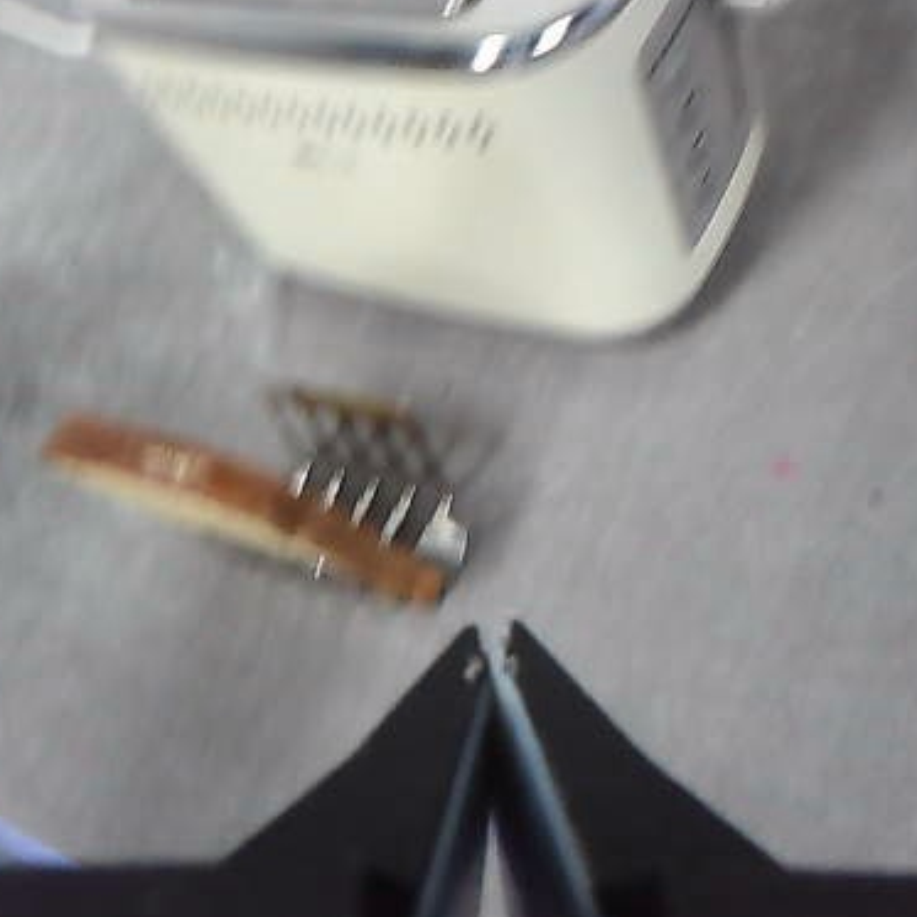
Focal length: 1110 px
Prompt: what's the side-to-side gap from the fingers to the toaster at pixel column 451, row 74
Response: 0.014 metres to the left

Prompt: Tell me how much farther the gripper must advance to line up with the toaster at pixel column 451, row 74.
Response: 0.279 metres

